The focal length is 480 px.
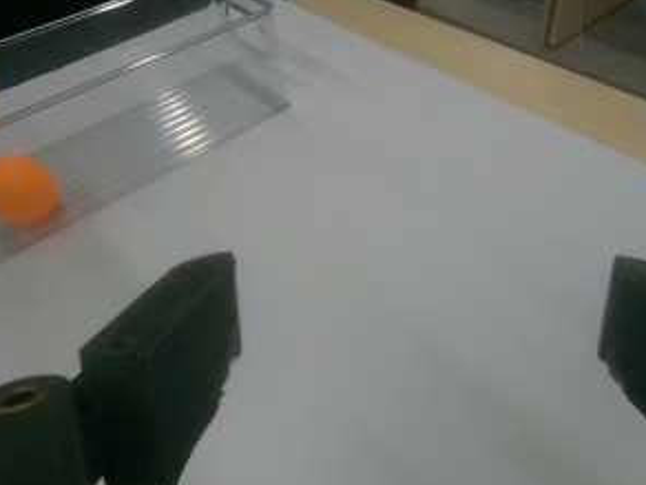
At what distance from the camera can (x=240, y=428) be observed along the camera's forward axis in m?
0.21

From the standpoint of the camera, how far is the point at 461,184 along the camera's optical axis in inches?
11.39

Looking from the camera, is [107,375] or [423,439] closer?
[107,375]

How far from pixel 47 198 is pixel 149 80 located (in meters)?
0.10

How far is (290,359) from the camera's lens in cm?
23.0

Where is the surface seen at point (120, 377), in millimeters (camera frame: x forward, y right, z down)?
(64, -26, 17)

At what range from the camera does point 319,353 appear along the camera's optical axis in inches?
9.04

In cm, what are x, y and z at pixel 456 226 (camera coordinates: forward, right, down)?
(26.8, 7.6, -0.9)

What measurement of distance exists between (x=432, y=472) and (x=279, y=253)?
139mm

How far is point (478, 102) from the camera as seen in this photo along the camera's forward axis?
1.128 ft

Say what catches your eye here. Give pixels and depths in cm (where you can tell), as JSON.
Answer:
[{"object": "clear tray", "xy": [237, 29]}, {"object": "orange ball", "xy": [14, 189], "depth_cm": 29.5}]

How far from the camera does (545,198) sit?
273 millimetres

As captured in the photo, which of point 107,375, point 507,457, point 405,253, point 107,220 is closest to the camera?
point 107,375

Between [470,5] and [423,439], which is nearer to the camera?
[423,439]

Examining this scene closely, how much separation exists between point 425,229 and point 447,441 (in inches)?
4.65

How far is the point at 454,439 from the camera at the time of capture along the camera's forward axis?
0.19 metres

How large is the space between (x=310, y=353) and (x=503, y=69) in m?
0.32

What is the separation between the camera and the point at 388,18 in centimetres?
48.8
